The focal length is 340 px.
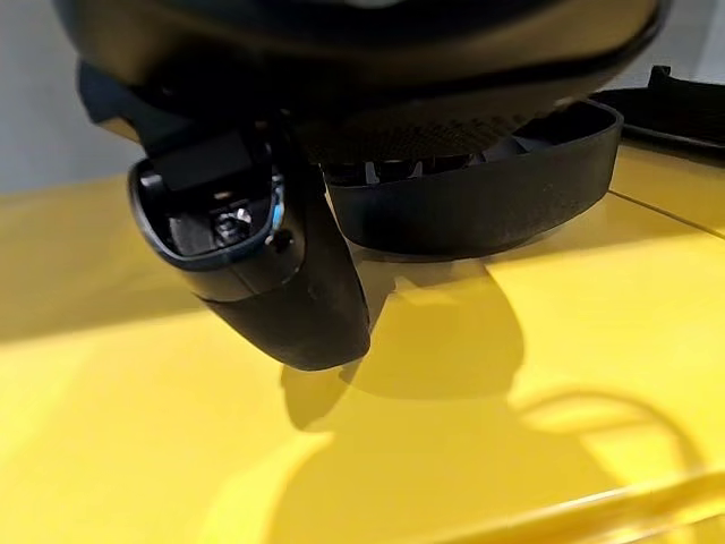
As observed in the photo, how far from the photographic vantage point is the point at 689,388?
10.1 cm

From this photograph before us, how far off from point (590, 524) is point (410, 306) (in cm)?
8.3

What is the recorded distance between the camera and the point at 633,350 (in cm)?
11.5

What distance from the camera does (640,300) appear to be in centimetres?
13.2

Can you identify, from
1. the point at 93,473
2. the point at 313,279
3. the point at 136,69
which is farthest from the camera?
the point at 93,473

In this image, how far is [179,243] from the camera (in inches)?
2.22

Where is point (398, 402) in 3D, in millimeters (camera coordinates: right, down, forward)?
(11, 37, 107)

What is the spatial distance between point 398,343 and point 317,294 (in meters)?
0.066

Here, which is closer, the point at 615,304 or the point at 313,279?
the point at 313,279

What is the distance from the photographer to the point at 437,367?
0.117 metres

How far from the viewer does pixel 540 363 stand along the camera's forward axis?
0.378ft

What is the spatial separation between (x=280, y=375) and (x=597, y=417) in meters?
0.098

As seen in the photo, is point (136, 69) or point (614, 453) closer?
point (136, 69)

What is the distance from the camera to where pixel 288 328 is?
0.070 meters

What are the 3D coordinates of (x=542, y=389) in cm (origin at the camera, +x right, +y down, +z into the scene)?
(5.6, 3.3, 10.7)

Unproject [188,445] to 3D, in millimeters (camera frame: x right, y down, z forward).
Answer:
(-52, 48, 102)

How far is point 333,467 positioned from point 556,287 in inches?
4.34

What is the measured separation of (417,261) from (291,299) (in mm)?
107

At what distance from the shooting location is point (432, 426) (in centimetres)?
10.0

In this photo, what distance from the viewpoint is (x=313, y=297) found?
0.222ft

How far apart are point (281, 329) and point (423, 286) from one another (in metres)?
0.090

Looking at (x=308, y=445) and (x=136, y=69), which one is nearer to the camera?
(x=136, y=69)

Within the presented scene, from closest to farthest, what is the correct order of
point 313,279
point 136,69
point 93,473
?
point 136,69, point 313,279, point 93,473
